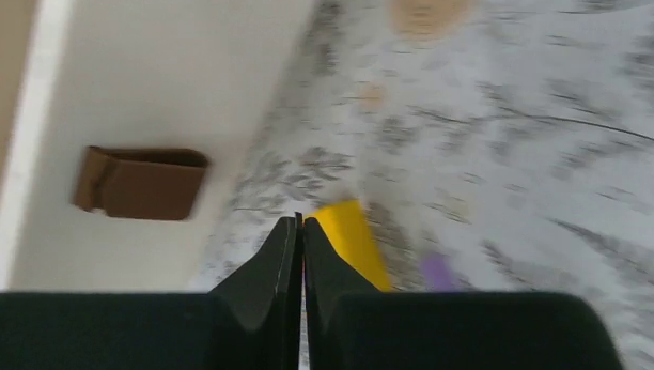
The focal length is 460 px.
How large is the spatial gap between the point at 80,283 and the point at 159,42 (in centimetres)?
8.8

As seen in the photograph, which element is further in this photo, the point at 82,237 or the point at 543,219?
the point at 543,219

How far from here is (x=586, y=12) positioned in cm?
16.7

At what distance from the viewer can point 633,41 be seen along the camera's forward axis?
0.16m

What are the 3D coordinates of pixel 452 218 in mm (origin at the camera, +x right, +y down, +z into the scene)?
(55, 15, 205)

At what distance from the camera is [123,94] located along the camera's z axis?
117 mm

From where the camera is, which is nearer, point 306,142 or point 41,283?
point 41,283

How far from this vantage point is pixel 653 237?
0.16m

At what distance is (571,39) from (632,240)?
7.5cm

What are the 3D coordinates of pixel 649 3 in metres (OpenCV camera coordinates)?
(0.109, -0.061, 0.156)

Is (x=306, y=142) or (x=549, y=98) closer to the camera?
(x=549, y=98)

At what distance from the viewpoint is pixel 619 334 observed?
172 millimetres

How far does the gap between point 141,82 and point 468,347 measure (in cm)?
11.1

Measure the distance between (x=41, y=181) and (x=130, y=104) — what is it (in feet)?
0.10

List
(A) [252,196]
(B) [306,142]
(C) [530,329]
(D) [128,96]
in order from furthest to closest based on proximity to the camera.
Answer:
(A) [252,196] > (B) [306,142] > (D) [128,96] > (C) [530,329]

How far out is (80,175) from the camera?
0.404 ft

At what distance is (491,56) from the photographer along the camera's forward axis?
18.8cm

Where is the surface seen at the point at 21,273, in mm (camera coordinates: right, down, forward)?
(-89, 26, 131)

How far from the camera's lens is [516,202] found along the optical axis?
7.41 inches

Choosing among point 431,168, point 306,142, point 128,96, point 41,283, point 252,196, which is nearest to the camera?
point 128,96

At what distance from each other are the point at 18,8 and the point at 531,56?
20.0 centimetres

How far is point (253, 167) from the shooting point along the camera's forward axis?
0.906 feet

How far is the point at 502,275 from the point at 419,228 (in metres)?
0.04
